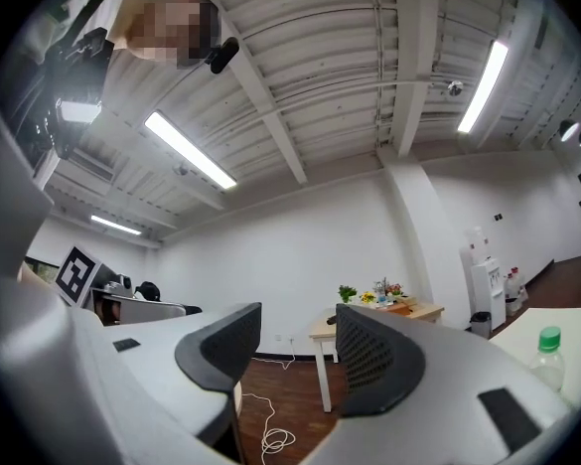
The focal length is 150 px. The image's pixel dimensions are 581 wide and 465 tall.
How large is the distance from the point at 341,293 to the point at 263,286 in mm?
1266

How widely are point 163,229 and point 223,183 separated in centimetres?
359.9

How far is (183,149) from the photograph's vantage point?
3.899ft

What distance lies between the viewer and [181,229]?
3.354 metres

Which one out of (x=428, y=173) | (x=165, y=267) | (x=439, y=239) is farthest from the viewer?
(x=165, y=267)

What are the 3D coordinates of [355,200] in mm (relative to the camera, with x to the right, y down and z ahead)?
(1014, -508, 2204)

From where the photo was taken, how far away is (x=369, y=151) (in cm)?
224.3

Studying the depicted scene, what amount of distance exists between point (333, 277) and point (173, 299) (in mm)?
3700

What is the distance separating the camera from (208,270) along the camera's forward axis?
279.8 centimetres

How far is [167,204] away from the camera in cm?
292.4

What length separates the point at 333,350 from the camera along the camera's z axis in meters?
1.718

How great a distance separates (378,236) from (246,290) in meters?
2.243

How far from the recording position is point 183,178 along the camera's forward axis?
2048 mm

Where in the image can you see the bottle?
(547, 354)

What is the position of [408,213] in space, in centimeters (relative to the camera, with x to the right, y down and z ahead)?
(159.3, -25.6, 168.1)

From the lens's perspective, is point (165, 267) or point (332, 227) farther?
point (165, 267)

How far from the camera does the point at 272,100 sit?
1.235m

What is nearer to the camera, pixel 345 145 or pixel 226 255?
pixel 345 145
